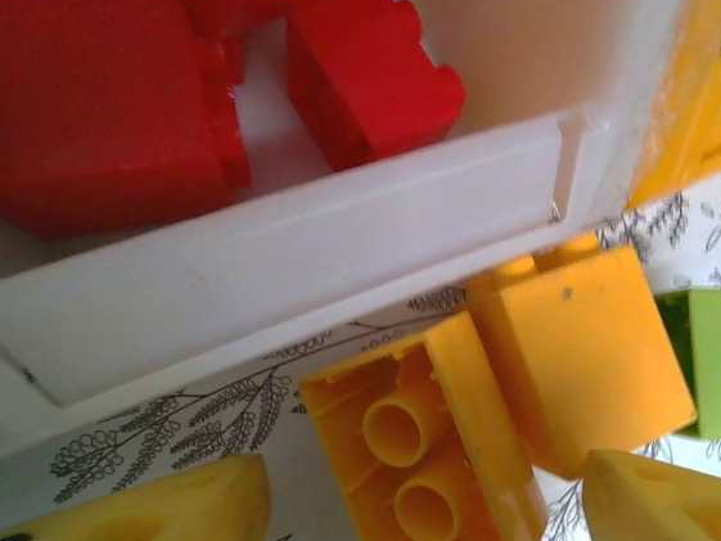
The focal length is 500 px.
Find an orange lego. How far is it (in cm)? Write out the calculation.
Pixel: (418, 434)
Endpoints: (349, 512), (518, 443)
Size in pixels = sqrt((518 - 349)^2 + (512 - 443)^2) = 183 px
True size ≈ 3.5 cm
Depth = focal length * true size / size in pixels = 500 * 3.5 / 183 = 9.6 cm
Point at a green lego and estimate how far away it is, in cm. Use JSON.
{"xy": [717, 329], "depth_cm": 10.4}
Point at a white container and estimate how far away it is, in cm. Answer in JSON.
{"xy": [118, 323], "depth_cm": 7.0}
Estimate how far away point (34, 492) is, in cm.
9.9
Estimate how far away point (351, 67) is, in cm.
8.9
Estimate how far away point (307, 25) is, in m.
0.088
